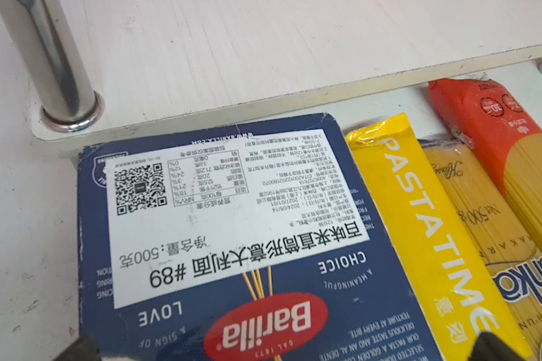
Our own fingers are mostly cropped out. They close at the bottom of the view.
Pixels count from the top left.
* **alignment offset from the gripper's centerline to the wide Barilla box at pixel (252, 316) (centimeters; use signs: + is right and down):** [-1.2, 3.8]
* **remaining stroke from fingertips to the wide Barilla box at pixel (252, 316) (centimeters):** 4.4
